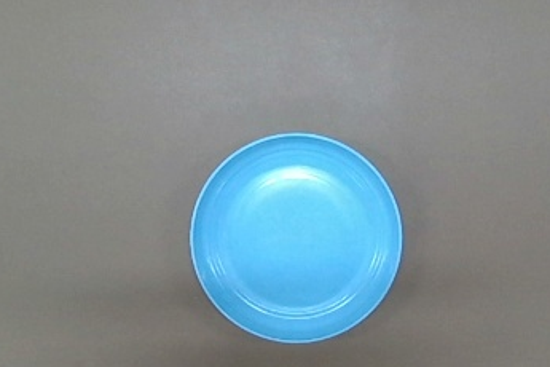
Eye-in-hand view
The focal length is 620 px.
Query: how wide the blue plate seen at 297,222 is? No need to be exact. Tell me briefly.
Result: Width-wise, the blue plate seen at 297,222 comes in at 8 in.
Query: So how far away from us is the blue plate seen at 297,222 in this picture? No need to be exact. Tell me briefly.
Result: Measured from the camera, the blue plate seen at 297,222 is 23 in away.
